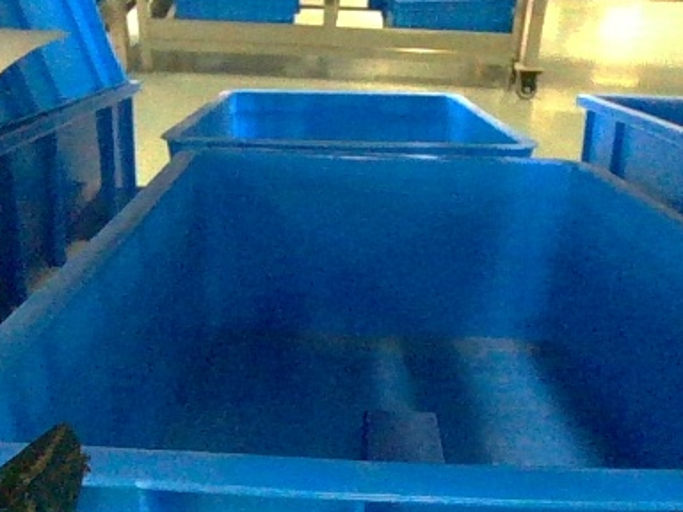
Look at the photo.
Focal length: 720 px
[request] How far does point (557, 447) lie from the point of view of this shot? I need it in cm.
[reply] Roughly 47.0 centimetres from the viewpoint.
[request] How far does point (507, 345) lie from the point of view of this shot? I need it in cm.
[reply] Roughly 59.1 centimetres from the viewpoint.
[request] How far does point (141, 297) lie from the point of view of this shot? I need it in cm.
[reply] Roughly 37.7 centimetres from the viewpoint.
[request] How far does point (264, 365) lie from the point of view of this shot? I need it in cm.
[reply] Roughly 55.9 centimetres from the viewpoint.
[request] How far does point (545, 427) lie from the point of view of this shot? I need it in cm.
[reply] Roughly 49.0 centimetres from the viewpoint.
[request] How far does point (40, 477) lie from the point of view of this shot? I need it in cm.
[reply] Roughly 8.5 centimetres from the viewpoint.
